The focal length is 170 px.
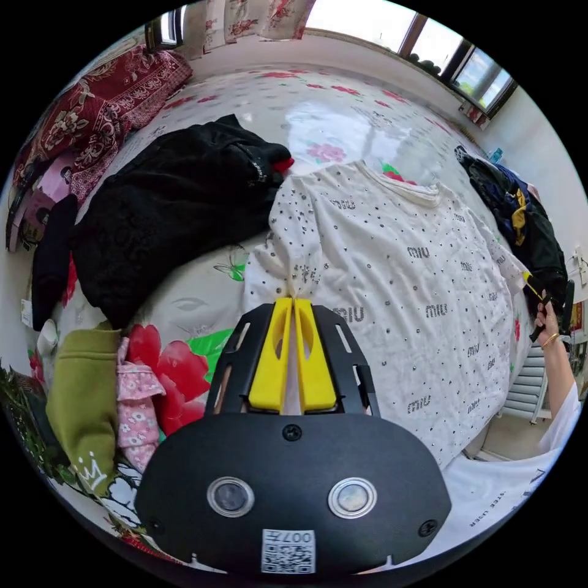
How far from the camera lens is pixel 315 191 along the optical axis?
0.279 metres

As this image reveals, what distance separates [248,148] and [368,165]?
0.296m

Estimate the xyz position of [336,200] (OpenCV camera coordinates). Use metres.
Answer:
(0.074, -0.182, 0.287)

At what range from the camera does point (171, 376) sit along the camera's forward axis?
0.666 feet

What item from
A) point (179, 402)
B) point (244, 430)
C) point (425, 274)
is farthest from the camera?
point (425, 274)

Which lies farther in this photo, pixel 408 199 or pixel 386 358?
pixel 408 199

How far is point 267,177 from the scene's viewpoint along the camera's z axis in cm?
20.9

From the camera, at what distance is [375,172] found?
32.1 centimetres

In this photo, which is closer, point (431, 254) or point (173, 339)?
point (173, 339)

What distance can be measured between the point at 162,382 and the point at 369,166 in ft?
1.983

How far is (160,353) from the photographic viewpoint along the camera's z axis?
0.679 feet

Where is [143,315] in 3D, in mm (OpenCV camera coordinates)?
(-252, 28, 214)

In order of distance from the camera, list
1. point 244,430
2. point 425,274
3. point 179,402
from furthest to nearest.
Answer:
point 425,274, point 179,402, point 244,430

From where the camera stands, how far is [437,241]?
29.9 cm

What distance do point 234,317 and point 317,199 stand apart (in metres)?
0.237

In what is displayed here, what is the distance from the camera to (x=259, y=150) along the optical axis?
204 millimetres

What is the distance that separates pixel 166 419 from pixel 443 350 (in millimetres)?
504

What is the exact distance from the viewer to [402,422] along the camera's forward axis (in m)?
0.218

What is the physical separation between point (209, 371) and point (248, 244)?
0.197 m

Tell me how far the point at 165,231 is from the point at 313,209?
0.234 meters

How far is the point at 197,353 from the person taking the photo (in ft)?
0.706

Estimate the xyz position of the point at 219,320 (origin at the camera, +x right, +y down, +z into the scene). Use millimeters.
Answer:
(-109, 32, 228)

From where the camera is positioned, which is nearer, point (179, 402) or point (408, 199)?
point (179, 402)
